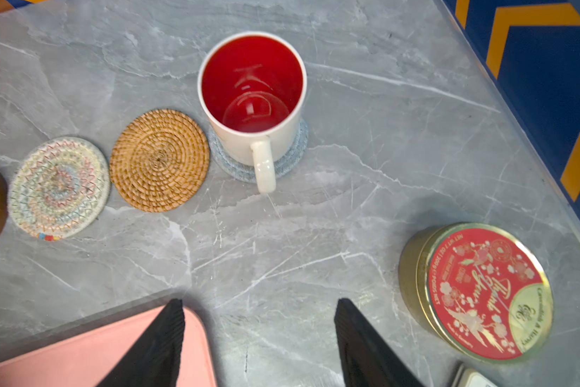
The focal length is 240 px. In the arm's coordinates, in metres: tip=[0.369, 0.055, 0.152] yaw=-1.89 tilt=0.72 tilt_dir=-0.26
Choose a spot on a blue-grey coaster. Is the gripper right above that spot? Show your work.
Blue-grey coaster: pixel (242, 172)
Going straight down, the gripper lands at: (268, 269)
Error right in the picture ≈ -0.027 m
Error up in the picture ≈ 0.091 m
Picture right, in the arm's axes = (cos(yaw), sin(yaw)) = (cos(-1.89), sin(-1.89)) = (-0.314, -0.949)
Picture up, in the arm's axes = (-sin(yaw), cos(yaw)) = (0.949, -0.314)
Move = error right × picture right + error up × picture up = -0.027 × (-0.314, -0.949) + 0.091 × (0.949, -0.314) = (0.095, -0.003) m
New position = tip + move = (0.369, 0.055) + (0.095, -0.003) = (0.464, 0.052) m
Length of the move = √(0.095² + (-0.003)²) = 0.095 m
Lined up (within 0.02 m)? 0.095 ≥ 0.02, so no
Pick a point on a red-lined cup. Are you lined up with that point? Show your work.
Red-lined cup: pixel (251, 72)
Going straight down, the gripper lands at: (268, 269)
Error right in the picture ≈ -0.013 m
Error up in the picture ≈ 0.168 m
Picture right, in the arm's axes = (cos(yaw), sin(yaw)) = (cos(-1.89), sin(-1.89)) = (-0.314, -0.949)
Picture up, in the arm's axes = (-sin(yaw), cos(yaw)) = (0.949, -0.314)
Move = error right × picture right + error up × picture up = -0.013 × (-0.314, -0.949) + 0.168 × (0.949, -0.314) = (0.164, -0.040) m
New position = tip + move = (0.369, 0.055) + (0.164, -0.040) = (0.533, 0.015) m
Length of the move = √(0.164² + (-0.040)²) = 0.169 m
Lined up (within 0.02 m)? 0.169 ≥ 0.02, so no
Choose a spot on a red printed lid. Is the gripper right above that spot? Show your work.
Red printed lid: pixel (491, 299)
Going straight down, the gripper lands at: (268, 269)
Error right in the picture ≈ 0.176 m
Error up in the picture ≈ -0.016 m
Picture right, in the arm's axes = (cos(yaw), sin(yaw)) = (cos(-1.89), sin(-1.89)) = (-0.314, -0.949)
Picture up, in the arm's axes = (-sin(yaw), cos(yaw)) = (0.949, -0.314)
Move = error right × picture right + error up × picture up = 0.176 × (-0.314, -0.949) + (-0.016) × (0.949, -0.314) = (-0.070, -0.162) m
New position = tip + move = (0.369, 0.055) + (-0.070, -0.162) = (0.299, -0.107) m
Length of the move = √((-0.070)² + (-0.162)²) = 0.176 m
Lined up (within 0.02 m)? 0.176 ≥ 0.02, so no
